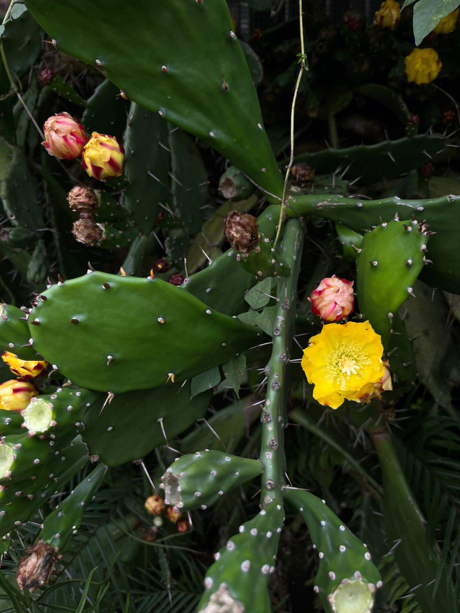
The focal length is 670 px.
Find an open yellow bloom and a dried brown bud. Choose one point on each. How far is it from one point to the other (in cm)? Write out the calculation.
Open yellow bloom: at (343, 363), depth ≈ 51.4 cm
Dried brown bud: at (36, 565), depth ≈ 50.1 cm
Gap in the image plane ≈ 27.5 cm
Depth gap = 51.4 - 50.1 = 1.3 cm
Total distance = sqrt(gap in the image plane^2 + depth gap^2) = sqrt(27.5^2 + 1.3^2) = 27.5 cm
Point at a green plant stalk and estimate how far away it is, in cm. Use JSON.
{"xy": [279, 369], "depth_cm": 51.7}
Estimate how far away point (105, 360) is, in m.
0.496
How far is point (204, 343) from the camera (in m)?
0.532
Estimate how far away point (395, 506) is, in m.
0.619
